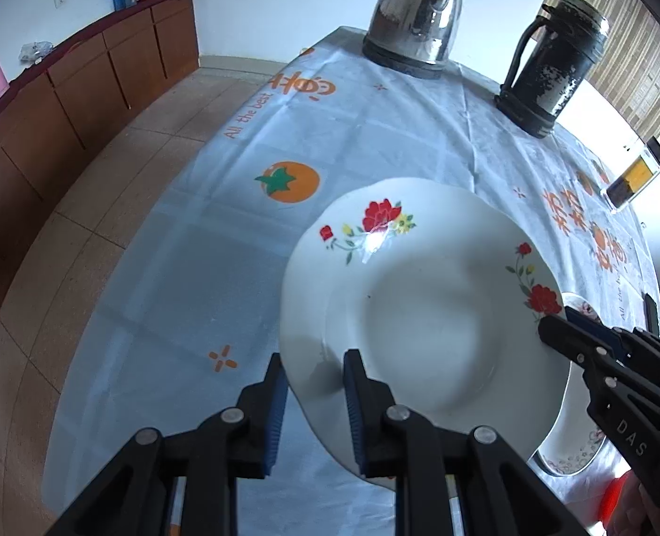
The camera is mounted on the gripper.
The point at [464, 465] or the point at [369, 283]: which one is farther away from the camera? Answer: The point at [369, 283]
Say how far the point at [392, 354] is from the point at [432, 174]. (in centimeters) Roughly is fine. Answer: 22cm
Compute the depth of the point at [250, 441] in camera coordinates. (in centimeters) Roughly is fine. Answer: 7cm
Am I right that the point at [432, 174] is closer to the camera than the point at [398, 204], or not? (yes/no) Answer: No
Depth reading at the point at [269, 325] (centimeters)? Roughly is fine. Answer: 20cm
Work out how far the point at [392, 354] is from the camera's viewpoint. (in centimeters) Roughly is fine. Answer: 14cm
